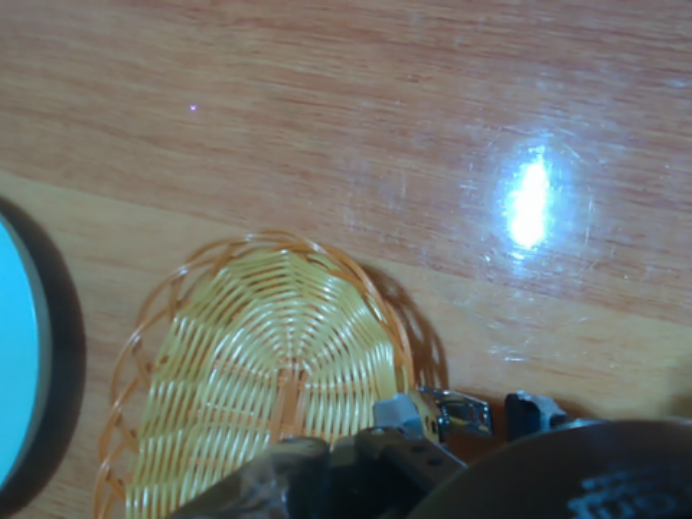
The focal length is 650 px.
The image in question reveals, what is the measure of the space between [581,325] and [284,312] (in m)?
0.129

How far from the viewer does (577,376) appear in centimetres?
26.3

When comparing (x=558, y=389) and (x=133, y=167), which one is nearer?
(x=558, y=389)

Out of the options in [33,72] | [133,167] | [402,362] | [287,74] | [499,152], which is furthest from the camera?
[33,72]

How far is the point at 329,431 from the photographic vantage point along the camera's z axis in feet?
0.950

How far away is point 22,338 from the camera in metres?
0.364

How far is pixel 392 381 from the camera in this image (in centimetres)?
26.3

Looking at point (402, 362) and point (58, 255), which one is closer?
point (402, 362)

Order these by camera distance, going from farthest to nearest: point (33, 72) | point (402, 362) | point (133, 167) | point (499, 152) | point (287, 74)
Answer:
point (33, 72) → point (133, 167) → point (287, 74) → point (499, 152) → point (402, 362)

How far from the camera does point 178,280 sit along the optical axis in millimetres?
290

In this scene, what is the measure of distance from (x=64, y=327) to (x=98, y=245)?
50 millimetres

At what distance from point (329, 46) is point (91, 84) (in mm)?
141

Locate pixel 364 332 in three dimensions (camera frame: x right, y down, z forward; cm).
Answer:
(0.8, 3.1, 27.8)

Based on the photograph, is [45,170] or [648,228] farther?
[45,170]

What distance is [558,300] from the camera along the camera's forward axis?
26.7 centimetres

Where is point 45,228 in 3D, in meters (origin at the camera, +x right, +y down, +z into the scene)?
(-0.168, -0.017, 0.368)

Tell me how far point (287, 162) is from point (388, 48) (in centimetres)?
7.1

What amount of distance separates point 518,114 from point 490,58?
0.092 ft

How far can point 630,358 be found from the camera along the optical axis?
257 mm

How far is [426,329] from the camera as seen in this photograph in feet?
0.941

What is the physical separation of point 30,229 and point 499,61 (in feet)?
0.882

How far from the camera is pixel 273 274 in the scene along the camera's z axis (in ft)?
0.955

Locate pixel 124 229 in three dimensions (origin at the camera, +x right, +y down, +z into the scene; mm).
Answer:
(-117, -16, 348)
